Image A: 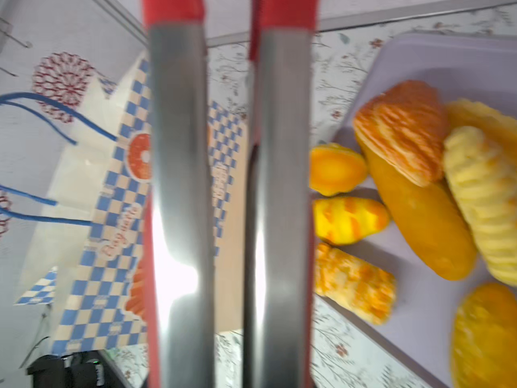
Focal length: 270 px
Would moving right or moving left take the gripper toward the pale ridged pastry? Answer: right
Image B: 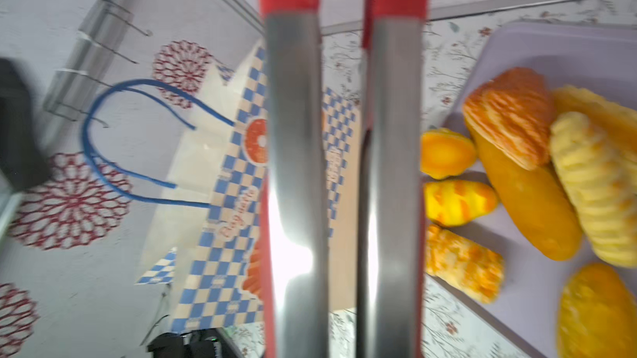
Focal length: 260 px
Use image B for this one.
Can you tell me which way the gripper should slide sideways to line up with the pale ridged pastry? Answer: right
